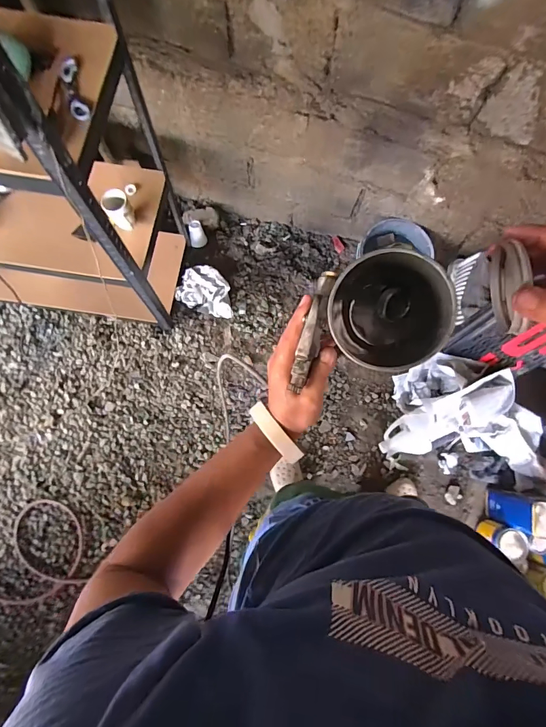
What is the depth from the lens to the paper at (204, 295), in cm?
148.1
